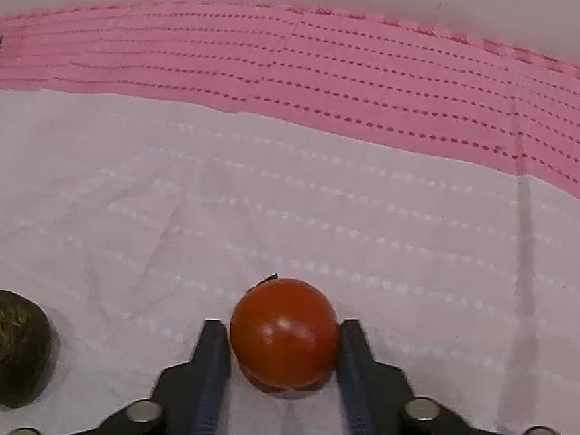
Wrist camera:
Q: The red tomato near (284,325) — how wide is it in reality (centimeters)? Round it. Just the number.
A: 3
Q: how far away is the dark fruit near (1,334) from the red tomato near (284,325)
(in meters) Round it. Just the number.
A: 0.09
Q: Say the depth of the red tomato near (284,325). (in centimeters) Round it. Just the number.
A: 10
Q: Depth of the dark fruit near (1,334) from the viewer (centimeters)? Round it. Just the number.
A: 11
